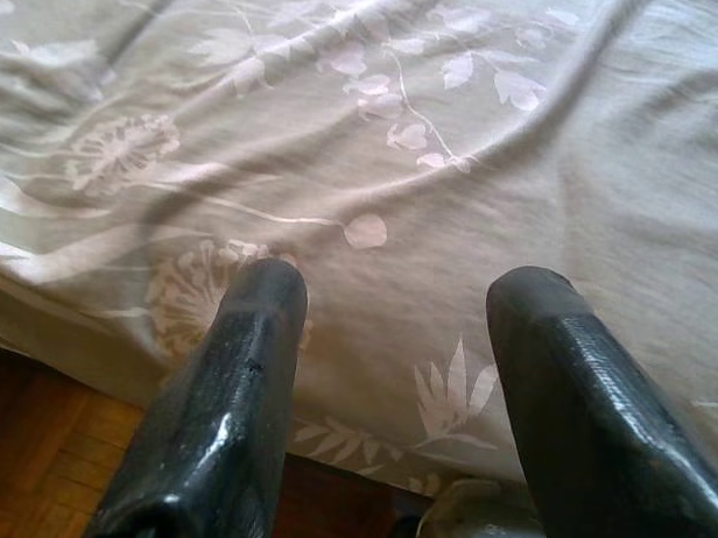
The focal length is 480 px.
the surface at column 422, row 210 / the surface at column 347, row 25 distance:
147 mm.
line length the surface at column 274, row 33 to the surface at column 374, row 443:
267 mm.
estimated depth of the surface at column 347, row 25:
312 mm.
the surface at column 274, row 33 camera depth:
302 mm.
the surface at column 422, row 210 range from camera:
261 mm.
range to the surface at column 499, row 498:
278 mm.
real distance the surface at column 266, row 191 to the surface at column 499, row 498:
224 mm.
